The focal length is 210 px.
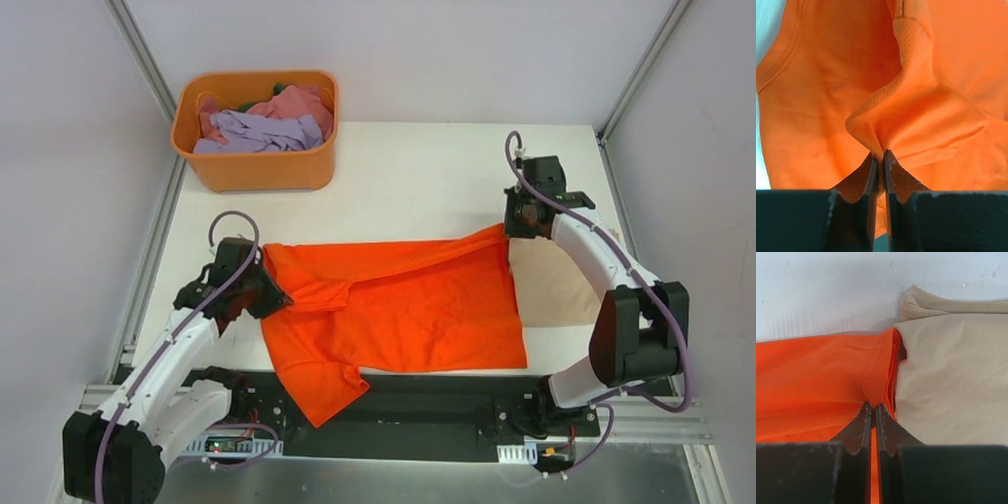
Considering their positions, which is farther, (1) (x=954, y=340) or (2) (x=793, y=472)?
(1) (x=954, y=340)

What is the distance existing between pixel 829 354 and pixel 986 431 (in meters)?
0.192

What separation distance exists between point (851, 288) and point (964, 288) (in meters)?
0.122

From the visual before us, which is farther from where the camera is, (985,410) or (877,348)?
(985,410)

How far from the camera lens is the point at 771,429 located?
206 millimetres

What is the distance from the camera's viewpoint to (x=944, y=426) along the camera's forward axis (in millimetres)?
228

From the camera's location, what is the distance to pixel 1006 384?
22.0 centimetres

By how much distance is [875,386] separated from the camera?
6.29 inches

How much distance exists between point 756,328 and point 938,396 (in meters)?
0.223

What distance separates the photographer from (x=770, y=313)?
0.232 metres

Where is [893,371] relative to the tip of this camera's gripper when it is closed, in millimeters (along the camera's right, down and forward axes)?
(17, -26, 55)

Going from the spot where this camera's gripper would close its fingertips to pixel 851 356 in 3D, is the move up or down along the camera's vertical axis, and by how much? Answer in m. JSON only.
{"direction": "up", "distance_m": 0.041}

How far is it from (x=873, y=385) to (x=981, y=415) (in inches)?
5.43

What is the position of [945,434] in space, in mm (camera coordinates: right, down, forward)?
(72, 63, 232)

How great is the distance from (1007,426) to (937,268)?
19.0 centimetres

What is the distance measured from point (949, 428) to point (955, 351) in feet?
0.284

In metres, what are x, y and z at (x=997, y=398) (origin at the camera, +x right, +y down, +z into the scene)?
(0.124, 0.022, 0.223)

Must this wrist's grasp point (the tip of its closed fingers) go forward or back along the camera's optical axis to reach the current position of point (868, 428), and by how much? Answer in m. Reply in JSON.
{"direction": "back", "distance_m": 0.054}

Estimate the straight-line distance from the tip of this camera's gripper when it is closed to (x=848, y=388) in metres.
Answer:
0.036

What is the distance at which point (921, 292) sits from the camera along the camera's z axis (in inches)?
8.64

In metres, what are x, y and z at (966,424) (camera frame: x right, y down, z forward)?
(0.093, 0.052, 0.229)

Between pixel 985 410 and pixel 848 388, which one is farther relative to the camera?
pixel 985 410

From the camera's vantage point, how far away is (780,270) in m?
0.221

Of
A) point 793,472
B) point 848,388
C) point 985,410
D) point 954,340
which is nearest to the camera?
point 793,472

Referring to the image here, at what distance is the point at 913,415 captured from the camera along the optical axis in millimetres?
224

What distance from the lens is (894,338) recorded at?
0.655 ft

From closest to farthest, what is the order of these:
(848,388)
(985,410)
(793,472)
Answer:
1. (793,472)
2. (848,388)
3. (985,410)
